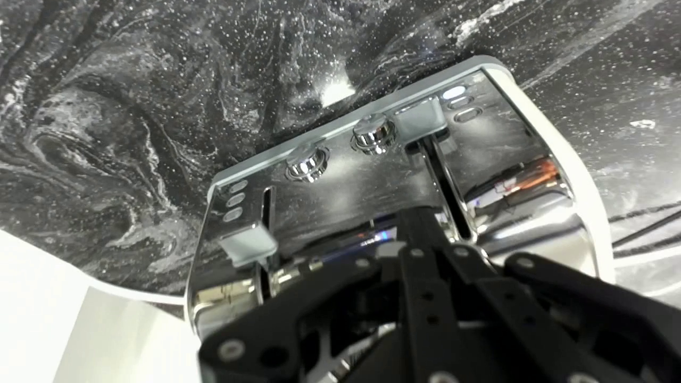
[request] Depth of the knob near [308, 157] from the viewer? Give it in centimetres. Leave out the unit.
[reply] 27.6
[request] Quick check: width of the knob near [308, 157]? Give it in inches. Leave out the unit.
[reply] 1.2
